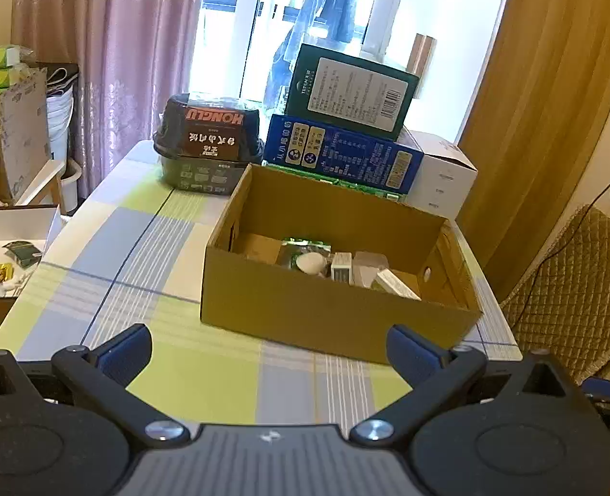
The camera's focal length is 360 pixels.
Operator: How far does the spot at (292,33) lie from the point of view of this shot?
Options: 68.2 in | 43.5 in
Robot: 68.2 in
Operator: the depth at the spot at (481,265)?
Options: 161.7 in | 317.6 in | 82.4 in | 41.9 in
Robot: 41.9 in
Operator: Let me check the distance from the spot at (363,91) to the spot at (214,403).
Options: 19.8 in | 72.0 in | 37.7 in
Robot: 19.8 in
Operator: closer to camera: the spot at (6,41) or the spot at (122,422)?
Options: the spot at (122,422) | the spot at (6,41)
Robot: the spot at (122,422)
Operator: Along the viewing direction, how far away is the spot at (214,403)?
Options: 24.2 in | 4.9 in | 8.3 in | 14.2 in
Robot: 14.2 in
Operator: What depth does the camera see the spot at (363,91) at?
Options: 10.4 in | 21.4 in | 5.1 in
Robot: 21.4 in
